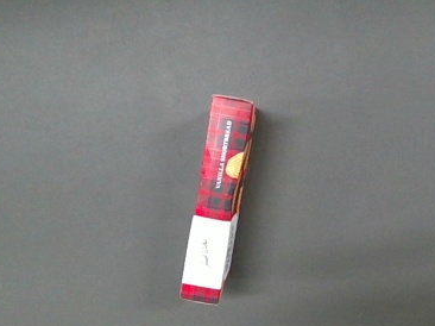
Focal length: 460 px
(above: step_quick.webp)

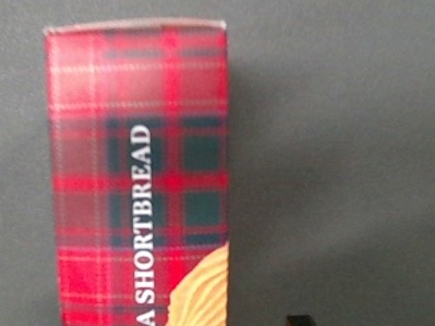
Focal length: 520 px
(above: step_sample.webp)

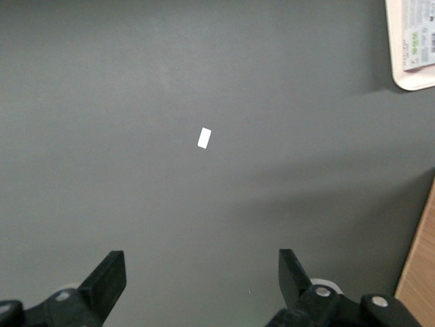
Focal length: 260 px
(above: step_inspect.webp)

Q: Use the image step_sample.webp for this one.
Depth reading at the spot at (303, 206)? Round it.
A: About 9in from the camera.
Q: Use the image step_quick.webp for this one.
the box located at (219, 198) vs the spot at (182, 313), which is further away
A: Probably the spot at (182, 313).
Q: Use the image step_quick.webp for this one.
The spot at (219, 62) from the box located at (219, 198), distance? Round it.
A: It comes to 7in.
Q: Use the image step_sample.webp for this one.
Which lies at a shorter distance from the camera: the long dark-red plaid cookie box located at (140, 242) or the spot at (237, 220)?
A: The long dark-red plaid cookie box located at (140, 242) is nearer the lens.
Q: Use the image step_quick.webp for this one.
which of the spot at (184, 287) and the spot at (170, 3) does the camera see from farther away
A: The spot at (170, 3) is more distant.
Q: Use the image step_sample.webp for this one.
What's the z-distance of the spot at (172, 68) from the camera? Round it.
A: Its depth is about 4in.
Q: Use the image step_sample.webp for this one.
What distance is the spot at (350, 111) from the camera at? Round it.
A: 9in from the camera.
